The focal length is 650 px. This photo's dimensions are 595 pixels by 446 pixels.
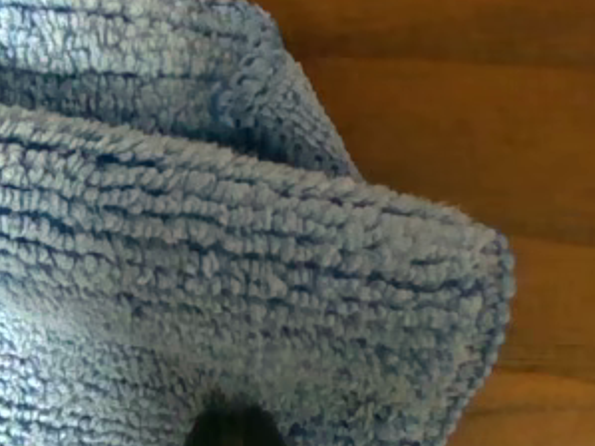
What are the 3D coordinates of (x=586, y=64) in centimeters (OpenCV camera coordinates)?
(4.1, -2.3, 9.6)

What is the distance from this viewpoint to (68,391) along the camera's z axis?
0.093 metres

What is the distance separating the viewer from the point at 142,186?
81 millimetres

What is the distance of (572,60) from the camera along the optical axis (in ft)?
0.316

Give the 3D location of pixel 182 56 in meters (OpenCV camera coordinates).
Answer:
(-0.016, -0.023, 0.088)

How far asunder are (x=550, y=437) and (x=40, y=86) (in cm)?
9.3

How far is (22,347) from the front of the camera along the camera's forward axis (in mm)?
92

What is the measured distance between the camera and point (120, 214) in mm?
81

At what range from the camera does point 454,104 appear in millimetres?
97

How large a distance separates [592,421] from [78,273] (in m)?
0.080

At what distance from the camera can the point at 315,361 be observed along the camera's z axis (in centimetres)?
8.8

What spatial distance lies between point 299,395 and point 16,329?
0.138 ft

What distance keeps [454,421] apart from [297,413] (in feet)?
0.072

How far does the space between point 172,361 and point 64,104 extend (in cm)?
4.0

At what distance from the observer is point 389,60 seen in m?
0.095

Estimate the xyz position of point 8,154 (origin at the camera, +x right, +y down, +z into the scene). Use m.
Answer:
(-0.037, -0.009, 0.079)

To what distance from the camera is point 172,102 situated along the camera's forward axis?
90 millimetres
